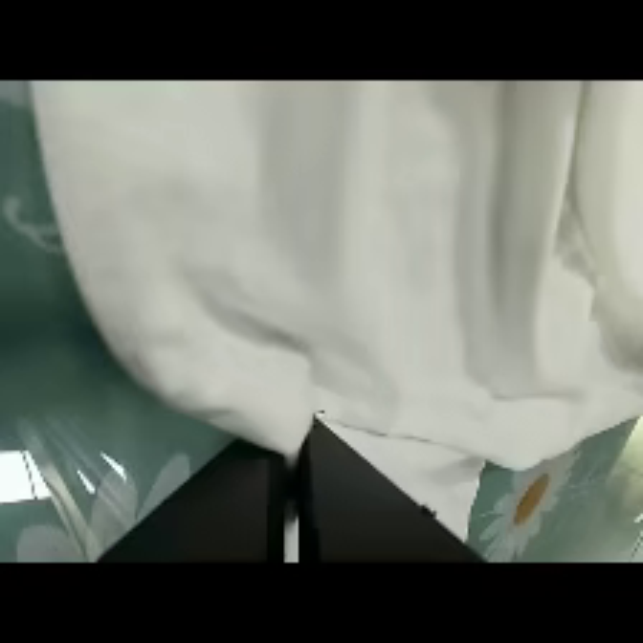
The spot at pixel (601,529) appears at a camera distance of 64.2 centimetres.
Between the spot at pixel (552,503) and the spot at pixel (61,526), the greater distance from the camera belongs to the spot at pixel (552,503).
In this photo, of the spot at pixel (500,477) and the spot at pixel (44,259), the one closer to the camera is the spot at pixel (44,259).
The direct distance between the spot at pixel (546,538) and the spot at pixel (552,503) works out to 4.6 centimetres.
